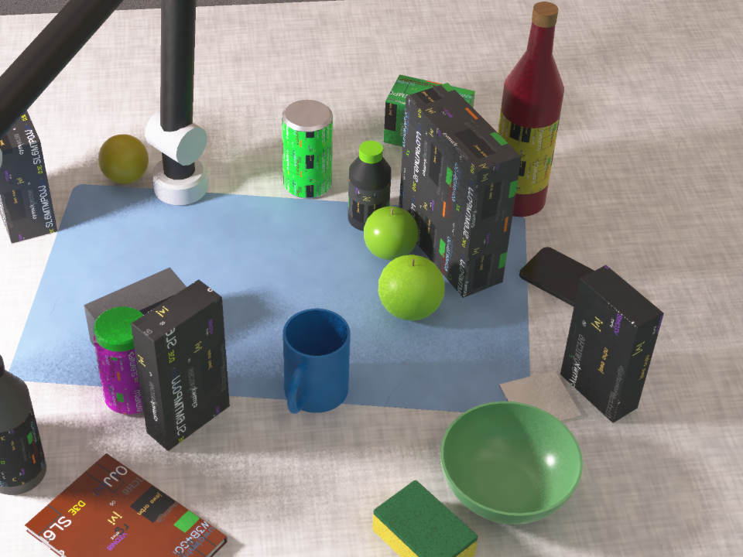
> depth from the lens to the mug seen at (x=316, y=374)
5 ft
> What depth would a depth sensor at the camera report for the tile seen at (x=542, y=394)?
5 ft
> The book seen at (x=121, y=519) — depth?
4 ft
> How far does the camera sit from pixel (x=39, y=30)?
7 ft
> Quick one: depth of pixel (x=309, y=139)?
5 ft
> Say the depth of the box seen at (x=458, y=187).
5 ft
